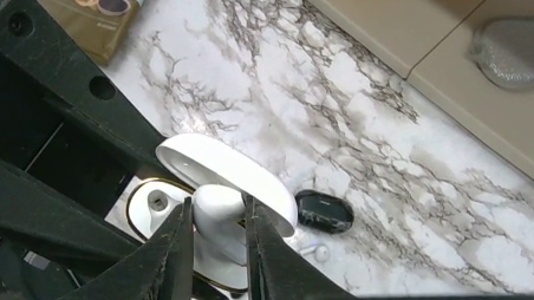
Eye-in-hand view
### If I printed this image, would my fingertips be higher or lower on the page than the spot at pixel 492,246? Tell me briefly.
The fingertips are higher in the image.

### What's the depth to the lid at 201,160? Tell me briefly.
Roughly 15.0 cm from the viewpoint.

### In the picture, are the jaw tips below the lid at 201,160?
Yes.

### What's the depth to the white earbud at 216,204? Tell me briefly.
Roughly 14.9 cm from the viewpoint.

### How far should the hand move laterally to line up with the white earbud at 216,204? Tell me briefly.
Best guess: 0.1 cm left.

